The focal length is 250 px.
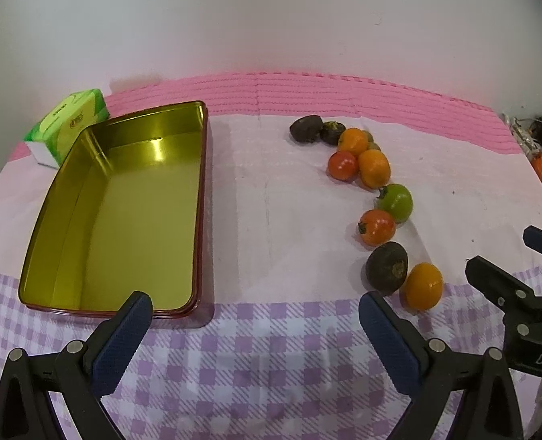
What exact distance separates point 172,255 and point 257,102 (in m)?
0.25

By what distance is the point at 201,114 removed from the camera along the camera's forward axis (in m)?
0.27

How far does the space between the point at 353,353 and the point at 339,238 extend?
3.97 inches

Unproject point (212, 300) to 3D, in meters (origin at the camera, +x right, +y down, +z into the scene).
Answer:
(-0.044, 0.061, 0.177)

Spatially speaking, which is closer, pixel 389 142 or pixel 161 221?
pixel 161 221

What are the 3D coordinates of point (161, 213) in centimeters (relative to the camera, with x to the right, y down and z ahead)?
(-10.8, -0.6, 22.8)

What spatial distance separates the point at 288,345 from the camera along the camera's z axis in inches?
6.63

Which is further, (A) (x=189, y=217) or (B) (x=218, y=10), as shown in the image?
(B) (x=218, y=10)

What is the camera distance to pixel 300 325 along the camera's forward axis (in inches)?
6.98

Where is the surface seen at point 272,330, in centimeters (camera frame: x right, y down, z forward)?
(0.2, 8.3, 17.4)

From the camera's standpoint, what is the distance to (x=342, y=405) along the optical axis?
0.14 m

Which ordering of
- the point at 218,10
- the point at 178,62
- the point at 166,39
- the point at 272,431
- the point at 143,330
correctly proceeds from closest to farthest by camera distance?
the point at 143,330 → the point at 272,431 → the point at 218,10 → the point at 166,39 → the point at 178,62

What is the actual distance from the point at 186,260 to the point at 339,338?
5.54 inches

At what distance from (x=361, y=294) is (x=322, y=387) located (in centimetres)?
8.2

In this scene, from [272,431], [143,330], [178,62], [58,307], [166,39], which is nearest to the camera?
[143,330]

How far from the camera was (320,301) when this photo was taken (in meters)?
0.19

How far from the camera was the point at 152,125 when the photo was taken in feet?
0.88

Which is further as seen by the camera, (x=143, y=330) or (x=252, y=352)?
(x=252, y=352)

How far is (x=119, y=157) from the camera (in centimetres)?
27.1

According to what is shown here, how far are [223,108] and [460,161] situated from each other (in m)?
0.37

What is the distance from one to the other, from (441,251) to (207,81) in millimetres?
431

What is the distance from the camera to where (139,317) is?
86 millimetres

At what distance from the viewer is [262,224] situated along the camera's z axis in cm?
22.6
